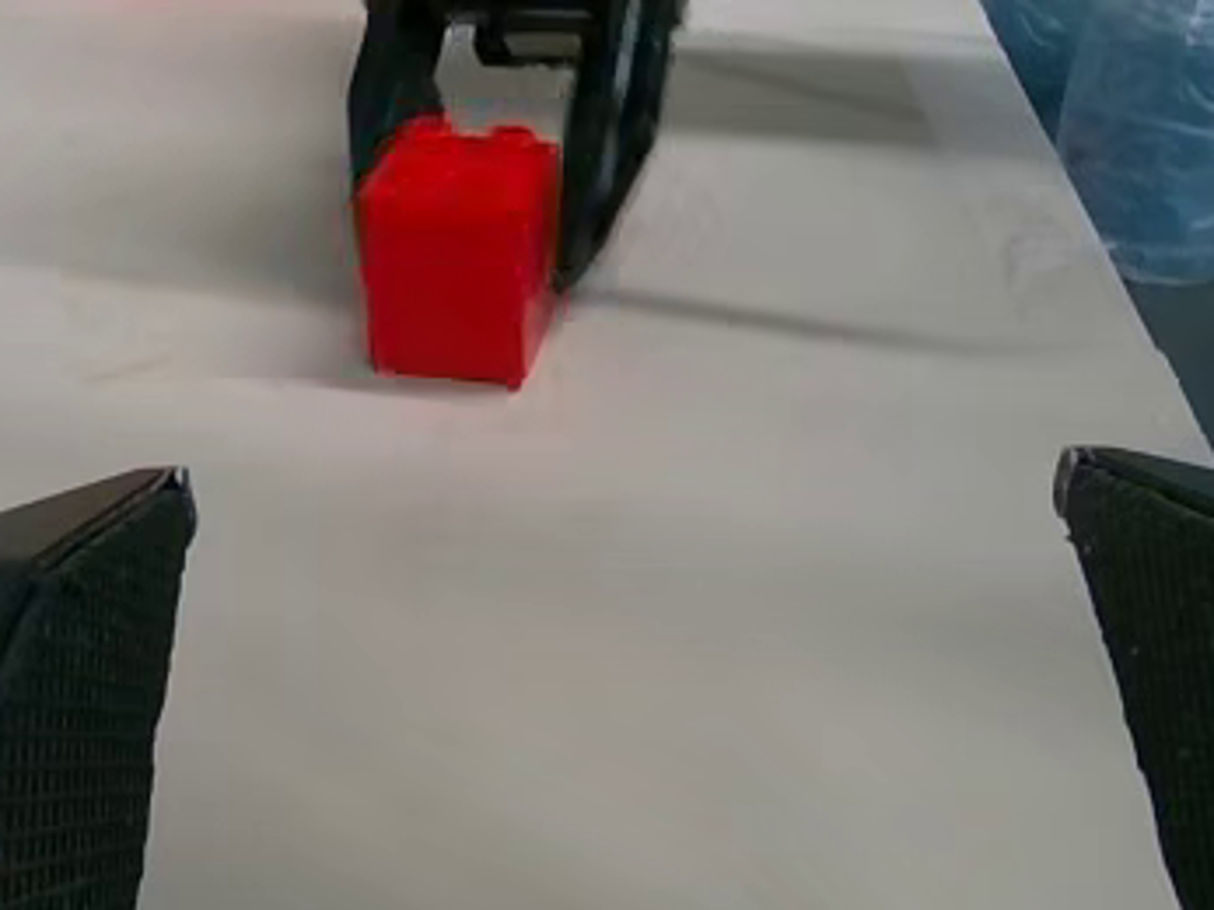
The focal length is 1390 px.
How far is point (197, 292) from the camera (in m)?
0.298
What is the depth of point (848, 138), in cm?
36.5
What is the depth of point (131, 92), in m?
0.395
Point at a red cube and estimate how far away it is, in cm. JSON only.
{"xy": [456, 246], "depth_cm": 24.5}
